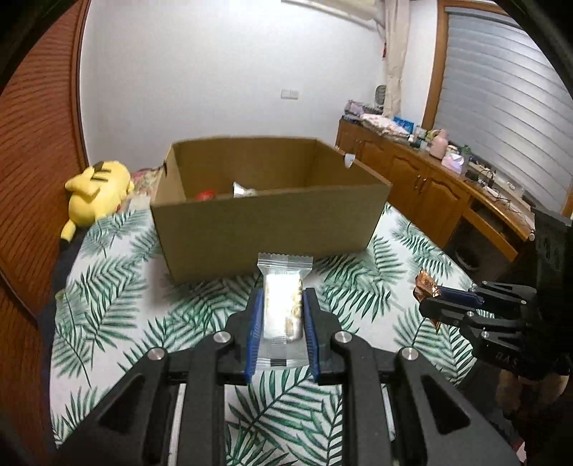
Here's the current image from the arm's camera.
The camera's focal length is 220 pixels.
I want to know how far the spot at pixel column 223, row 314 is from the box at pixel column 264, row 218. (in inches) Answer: about 4.7 inches
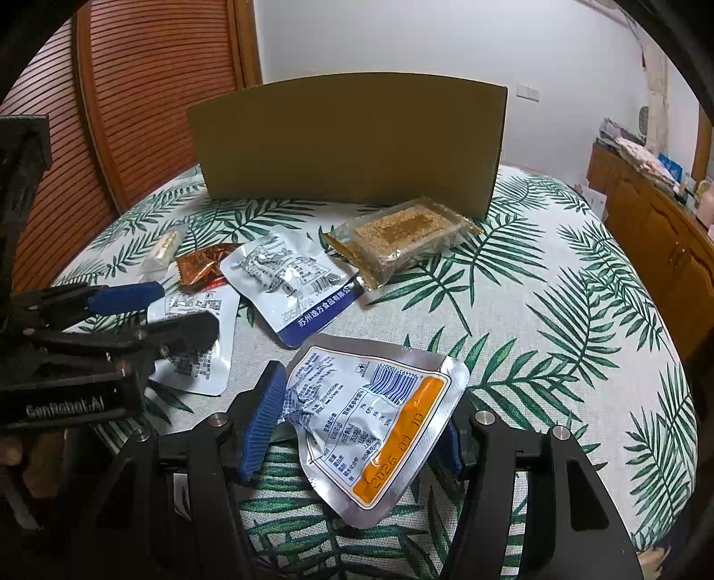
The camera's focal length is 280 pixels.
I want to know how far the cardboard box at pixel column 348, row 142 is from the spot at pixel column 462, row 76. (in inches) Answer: about 73.3 inches
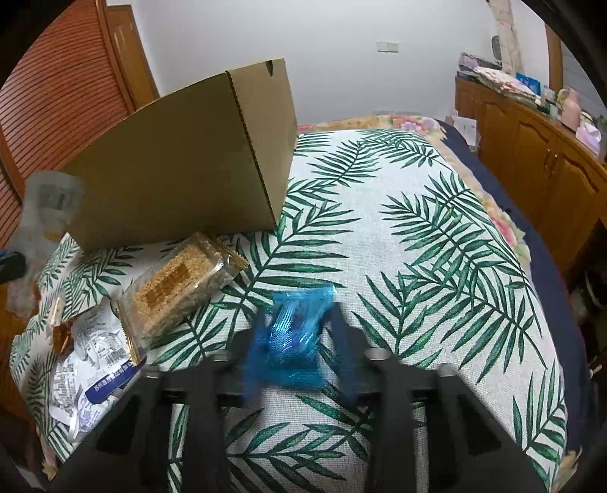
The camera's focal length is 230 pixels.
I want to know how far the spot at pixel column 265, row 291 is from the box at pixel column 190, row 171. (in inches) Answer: about 3.8 inches
